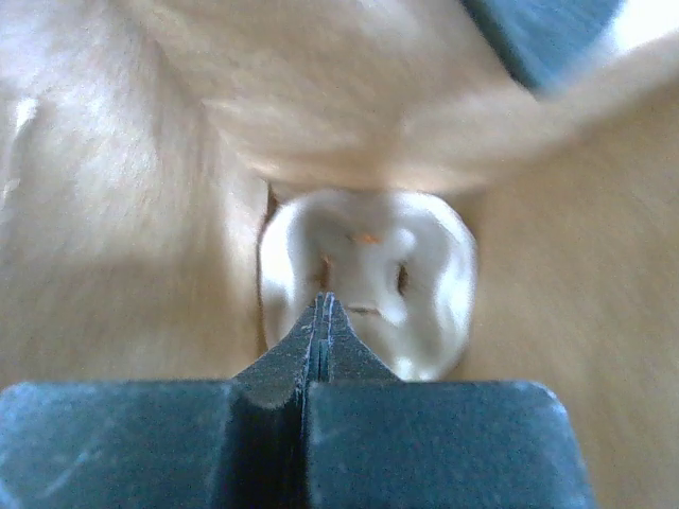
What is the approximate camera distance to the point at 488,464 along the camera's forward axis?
30 millimetres

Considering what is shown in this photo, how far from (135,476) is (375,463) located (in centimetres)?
1.7

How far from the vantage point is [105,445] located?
0.031 m

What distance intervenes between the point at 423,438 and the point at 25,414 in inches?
1.23

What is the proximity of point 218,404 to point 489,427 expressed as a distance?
22 millimetres

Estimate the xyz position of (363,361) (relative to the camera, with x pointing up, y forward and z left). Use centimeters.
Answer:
(-2.3, 9.2, -0.5)

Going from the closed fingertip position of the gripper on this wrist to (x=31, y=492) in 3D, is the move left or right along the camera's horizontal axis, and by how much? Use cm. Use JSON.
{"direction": "left", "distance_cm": 1.6}

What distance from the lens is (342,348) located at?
0.099m

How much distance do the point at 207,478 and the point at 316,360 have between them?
0.200 feet

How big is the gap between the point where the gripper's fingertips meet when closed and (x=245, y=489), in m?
0.104

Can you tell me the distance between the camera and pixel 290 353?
0.318ft

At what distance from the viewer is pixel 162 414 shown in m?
0.033

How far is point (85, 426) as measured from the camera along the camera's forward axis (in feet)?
0.105

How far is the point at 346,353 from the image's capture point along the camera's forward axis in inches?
3.78

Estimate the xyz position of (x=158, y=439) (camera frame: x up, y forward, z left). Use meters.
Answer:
(-0.014, 0.031, 0.014)

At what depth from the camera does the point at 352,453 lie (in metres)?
0.030

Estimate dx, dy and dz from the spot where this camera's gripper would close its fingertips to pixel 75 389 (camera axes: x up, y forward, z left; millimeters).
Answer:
(9, -115, 16)

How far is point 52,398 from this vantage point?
0.111 ft

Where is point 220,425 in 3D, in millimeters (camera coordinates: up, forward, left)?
(-15, 36, 11)
